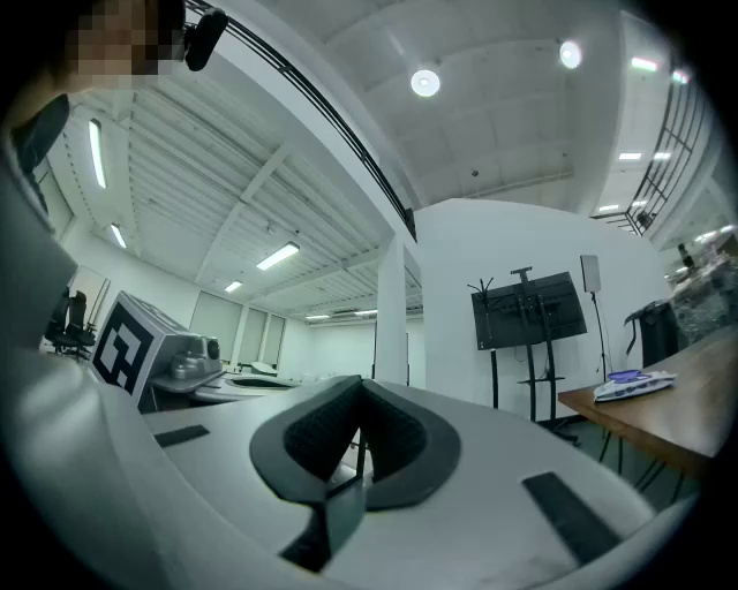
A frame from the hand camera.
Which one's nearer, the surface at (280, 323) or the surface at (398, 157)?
The surface at (398, 157) is closer to the camera.
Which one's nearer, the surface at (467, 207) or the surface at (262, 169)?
The surface at (262, 169) is closer to the camera.
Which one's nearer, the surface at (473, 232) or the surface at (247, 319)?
The surface at (473, 232) is closer to the camera.
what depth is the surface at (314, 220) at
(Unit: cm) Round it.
It's roughly 211 centimeters from the lens.
